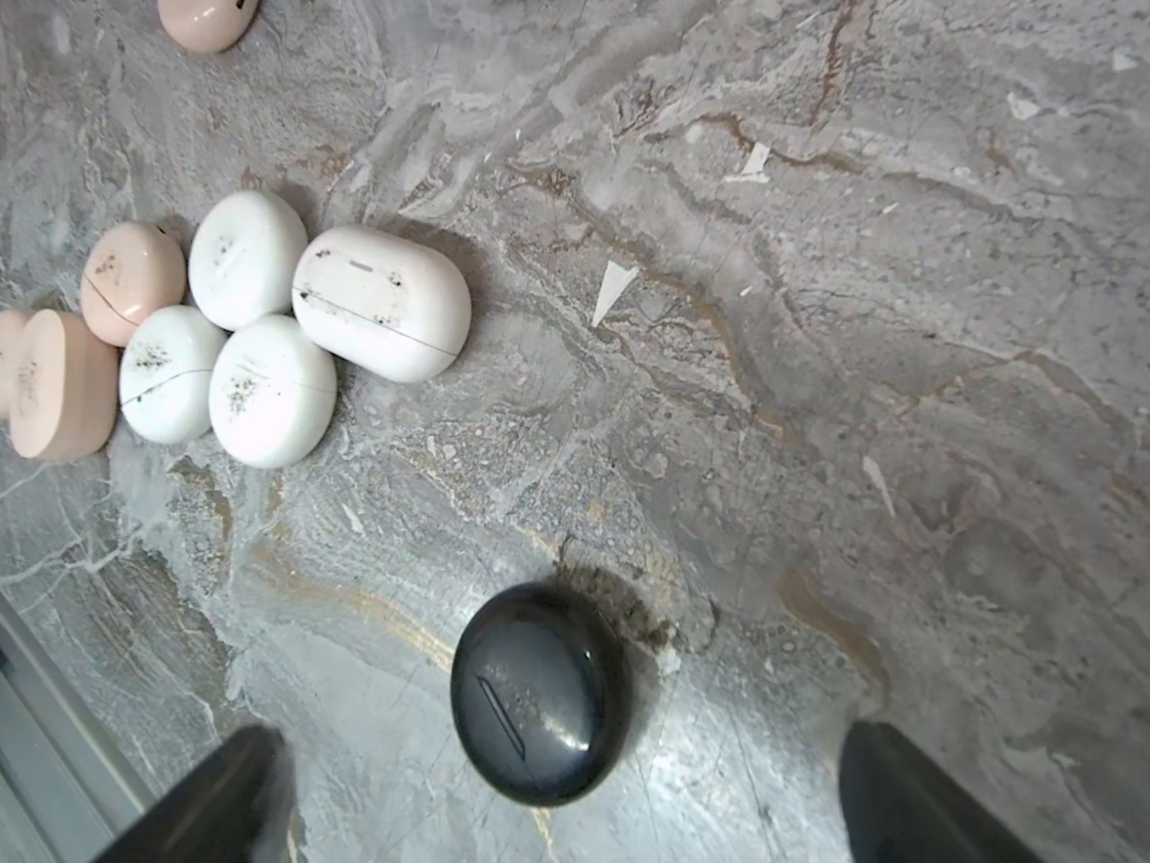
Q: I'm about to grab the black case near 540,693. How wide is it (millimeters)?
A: I'd estimate 47 millimeters.
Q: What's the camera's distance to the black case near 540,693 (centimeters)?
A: 16 centimeters, roughly.
